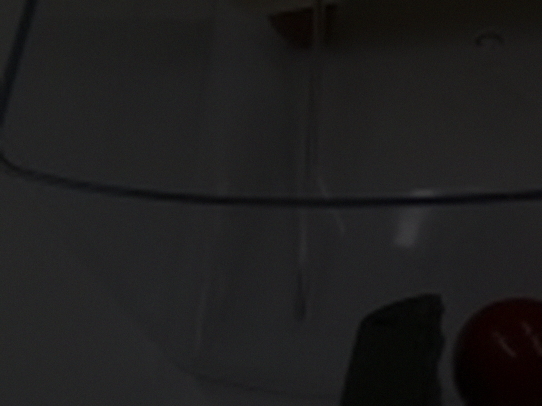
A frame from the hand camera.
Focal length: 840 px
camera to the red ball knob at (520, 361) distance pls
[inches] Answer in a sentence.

Along the camera's viewing axis, the red ball knob at (520, 361) is 3.3 inches out.

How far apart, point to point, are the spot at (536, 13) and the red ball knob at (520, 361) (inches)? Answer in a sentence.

A straight line from the spot at (536, 13) to the red ball knob at (520, 361) would be 6.0 inches long.

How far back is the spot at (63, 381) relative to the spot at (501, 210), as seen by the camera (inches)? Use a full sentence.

The depth of the spot at (63, 381) minus the depth of the spot at (501, 210) comes out to 2.8 inches.

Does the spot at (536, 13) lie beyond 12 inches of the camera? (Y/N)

N

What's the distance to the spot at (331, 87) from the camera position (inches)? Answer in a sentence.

In camera coordinates, the spot at (331, 87) has a depth of 8.2 inches.

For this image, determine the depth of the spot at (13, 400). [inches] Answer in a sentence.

From where the picture was taken, the spot at (13, 400) is about 6.3 inches away.

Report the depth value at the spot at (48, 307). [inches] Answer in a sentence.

Relative to the camera, the spot at (48, 307) sits at a depth of 6.9 inches.

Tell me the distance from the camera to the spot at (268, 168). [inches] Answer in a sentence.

Looking through the camera, the spot at (268, 168) is about 7.6 inches away.

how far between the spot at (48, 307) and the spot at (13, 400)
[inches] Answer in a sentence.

In the real scene, the spot at (48, 307) and the spot at (13, 400) are separated by 0.9 inches, point to point.

